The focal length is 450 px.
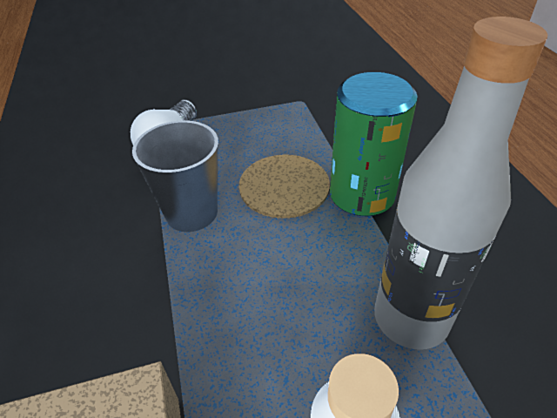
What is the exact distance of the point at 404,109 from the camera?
13.93 inches

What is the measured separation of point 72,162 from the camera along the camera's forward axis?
1.681ft

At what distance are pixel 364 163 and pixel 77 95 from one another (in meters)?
0.438

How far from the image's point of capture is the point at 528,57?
18.8cm

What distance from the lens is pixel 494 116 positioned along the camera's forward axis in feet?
0.683

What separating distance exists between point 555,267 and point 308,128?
0.297 meters

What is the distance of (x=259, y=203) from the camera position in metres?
0.448

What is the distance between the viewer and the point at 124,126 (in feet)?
1.838

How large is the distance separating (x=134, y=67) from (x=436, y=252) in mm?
566

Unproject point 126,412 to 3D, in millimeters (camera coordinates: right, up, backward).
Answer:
(-86, -116, -253)

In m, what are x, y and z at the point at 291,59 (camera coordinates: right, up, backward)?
(0.019, 0.226, -0.674)

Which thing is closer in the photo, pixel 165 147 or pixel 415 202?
pixel 415 202

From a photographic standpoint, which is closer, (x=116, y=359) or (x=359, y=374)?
(x=359, y=374)

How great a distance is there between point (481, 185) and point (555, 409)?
188 millimetres

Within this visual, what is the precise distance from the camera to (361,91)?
370 mm

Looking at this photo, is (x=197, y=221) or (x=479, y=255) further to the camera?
(x=197, y=221)

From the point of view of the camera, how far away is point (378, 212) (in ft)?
1.412
